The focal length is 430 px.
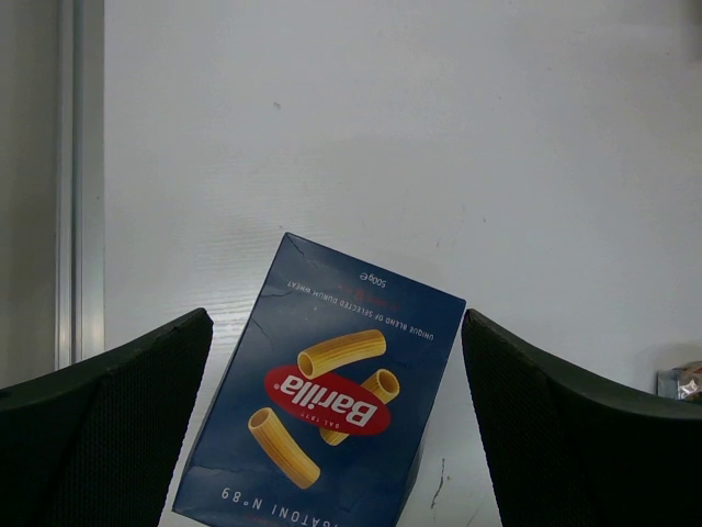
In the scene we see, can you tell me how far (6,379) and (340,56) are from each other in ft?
1.306

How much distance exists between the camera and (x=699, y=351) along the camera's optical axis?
0.393 meters

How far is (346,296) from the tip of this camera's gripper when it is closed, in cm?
14.6

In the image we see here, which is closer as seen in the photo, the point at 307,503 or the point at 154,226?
the point at 307,503

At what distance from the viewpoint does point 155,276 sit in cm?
36.3

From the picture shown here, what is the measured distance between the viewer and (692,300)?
1.315 ft

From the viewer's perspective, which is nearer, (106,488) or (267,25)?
(106,488)

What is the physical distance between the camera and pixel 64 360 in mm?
346

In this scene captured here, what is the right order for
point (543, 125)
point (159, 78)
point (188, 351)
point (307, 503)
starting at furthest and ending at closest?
1. point (543, 125)
2. point (159, 78)
3. point (307, 503)
4. point (188, 351)

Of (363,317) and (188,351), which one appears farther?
(363,317)

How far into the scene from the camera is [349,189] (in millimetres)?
390

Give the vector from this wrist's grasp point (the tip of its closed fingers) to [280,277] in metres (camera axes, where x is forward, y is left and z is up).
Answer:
(0.146, 0.042, 0.010)

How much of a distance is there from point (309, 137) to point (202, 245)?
137 millimetres

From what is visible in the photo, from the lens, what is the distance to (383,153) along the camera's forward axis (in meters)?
0.399

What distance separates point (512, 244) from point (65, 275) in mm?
391

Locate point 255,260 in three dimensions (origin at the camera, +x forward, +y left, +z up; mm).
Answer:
(372, 83, 6)

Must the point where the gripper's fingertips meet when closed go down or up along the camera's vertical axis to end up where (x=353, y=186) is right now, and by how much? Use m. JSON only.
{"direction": "up", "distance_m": 0.090}

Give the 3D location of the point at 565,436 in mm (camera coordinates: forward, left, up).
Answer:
(75, -38, -30)

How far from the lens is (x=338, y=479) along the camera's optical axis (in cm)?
28.4

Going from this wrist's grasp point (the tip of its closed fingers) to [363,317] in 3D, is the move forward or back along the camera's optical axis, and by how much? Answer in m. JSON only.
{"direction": "forward", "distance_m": 0.145}

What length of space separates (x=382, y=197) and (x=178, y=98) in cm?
20.7

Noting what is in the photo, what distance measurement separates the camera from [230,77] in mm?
398

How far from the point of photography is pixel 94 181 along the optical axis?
0.373 meters

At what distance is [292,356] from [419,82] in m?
0.289

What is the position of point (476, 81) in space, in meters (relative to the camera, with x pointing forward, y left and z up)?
(0.420, -0.123, 0.182)

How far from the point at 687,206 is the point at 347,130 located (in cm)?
34.0

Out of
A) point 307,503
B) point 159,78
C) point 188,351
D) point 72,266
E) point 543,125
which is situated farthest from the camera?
point 543,125
